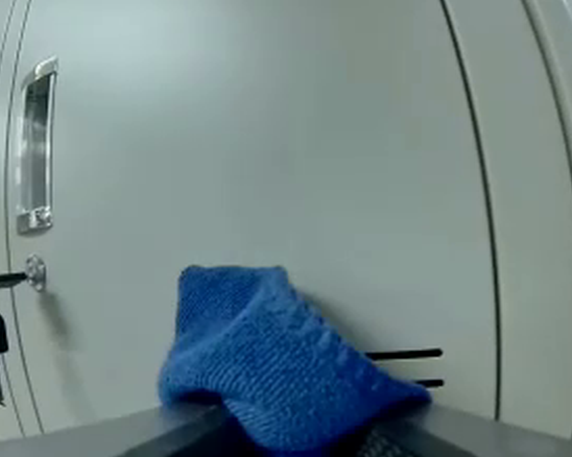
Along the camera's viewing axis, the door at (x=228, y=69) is 122 mm out.
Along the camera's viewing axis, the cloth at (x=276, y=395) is 73 mm out.
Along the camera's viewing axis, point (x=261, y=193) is 116 mm out.
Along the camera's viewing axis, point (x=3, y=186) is 172 mm out.
